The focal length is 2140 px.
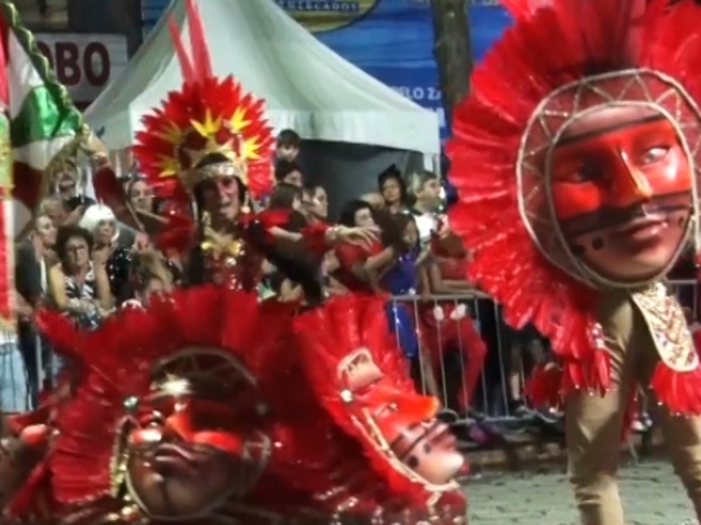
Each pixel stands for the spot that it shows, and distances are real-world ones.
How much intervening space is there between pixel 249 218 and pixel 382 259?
13.1 feet

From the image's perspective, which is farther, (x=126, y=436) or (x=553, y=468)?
(x=553, y=468)

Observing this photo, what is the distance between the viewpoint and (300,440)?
6.99 meters

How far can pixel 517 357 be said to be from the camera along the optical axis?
1261 cm

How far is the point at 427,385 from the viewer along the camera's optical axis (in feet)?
39.6

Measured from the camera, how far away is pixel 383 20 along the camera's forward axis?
2352 centimetres

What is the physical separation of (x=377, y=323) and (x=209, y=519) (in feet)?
2.87

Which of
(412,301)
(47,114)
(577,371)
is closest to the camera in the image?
(577,371)

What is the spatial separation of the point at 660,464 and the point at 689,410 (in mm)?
6058

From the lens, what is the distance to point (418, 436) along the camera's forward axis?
281 inches

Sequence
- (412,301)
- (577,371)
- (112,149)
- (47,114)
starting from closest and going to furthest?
(577,371)
(47,114)
(412,301)
(112,149)

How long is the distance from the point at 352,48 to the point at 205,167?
626 inches

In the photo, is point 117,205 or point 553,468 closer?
point 117,205

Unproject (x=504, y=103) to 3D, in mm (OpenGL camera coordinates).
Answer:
(463, 481, -6425)

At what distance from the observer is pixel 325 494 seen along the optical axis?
6961 millimetres

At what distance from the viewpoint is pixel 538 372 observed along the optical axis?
6.47m

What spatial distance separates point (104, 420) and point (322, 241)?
98 cm

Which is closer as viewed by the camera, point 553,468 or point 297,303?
point 297,303

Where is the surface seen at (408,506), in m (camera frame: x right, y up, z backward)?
(0.19, -0.80, -7.00)

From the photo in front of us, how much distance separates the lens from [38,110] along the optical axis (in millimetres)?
7530

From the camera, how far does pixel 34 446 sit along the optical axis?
738cm

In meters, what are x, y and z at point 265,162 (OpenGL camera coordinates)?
(-0.31, 0.37, -7.86)

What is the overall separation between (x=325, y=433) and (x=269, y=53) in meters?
10.7
